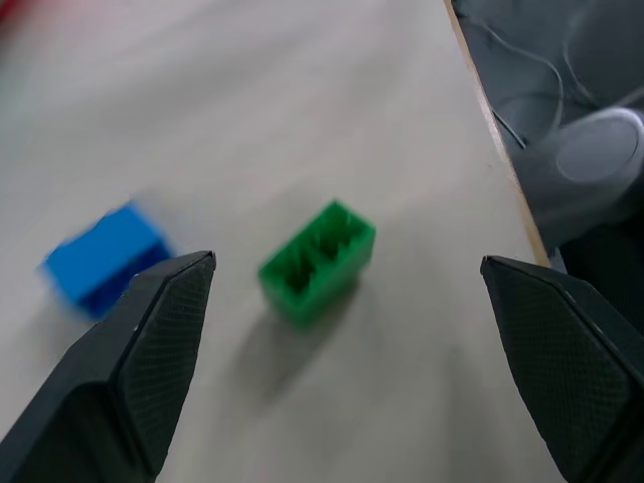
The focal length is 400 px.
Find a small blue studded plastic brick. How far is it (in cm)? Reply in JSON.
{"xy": [102, 257], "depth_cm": 11.7}
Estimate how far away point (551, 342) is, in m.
0.07
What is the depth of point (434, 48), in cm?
19.2
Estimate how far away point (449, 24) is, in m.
0.20
